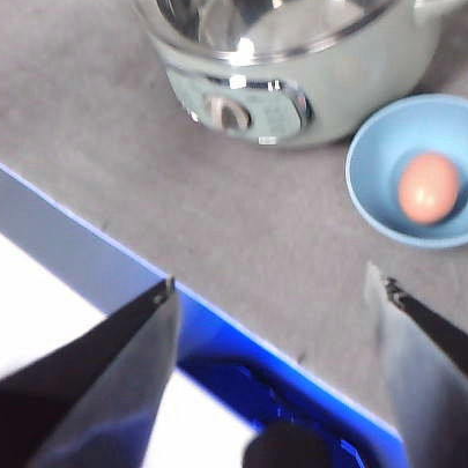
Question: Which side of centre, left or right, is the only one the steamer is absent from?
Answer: left

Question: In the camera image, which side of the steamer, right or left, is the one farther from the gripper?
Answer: right

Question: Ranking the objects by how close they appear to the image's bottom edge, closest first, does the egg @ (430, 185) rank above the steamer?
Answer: yes

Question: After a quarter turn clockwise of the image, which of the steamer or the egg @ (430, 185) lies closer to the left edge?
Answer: the egg

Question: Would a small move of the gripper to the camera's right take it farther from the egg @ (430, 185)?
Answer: no

